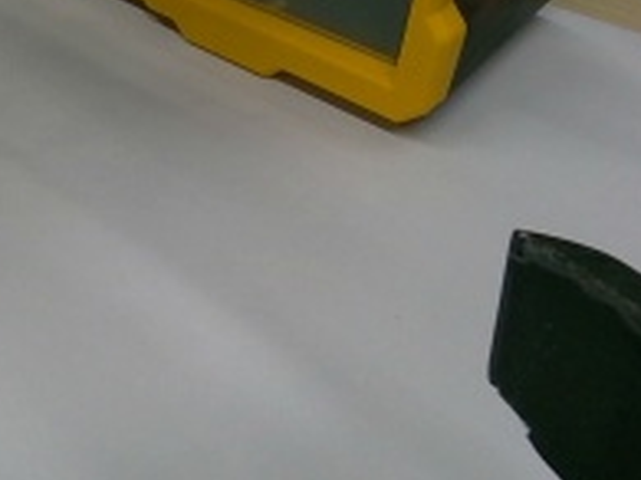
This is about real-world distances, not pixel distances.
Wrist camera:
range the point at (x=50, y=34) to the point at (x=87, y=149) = 9.5 centimeters
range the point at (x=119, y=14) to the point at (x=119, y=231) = 15.8 centimeters
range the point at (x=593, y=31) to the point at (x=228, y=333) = 26.4 centimeters
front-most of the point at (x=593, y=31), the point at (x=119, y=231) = the point at (x=119, y=231)
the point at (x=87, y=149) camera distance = 28.0 centimeters
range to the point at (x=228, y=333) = 22.7 centimeters
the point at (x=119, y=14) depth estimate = 35.5 centimeters
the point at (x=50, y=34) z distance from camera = 33.6 centimeters
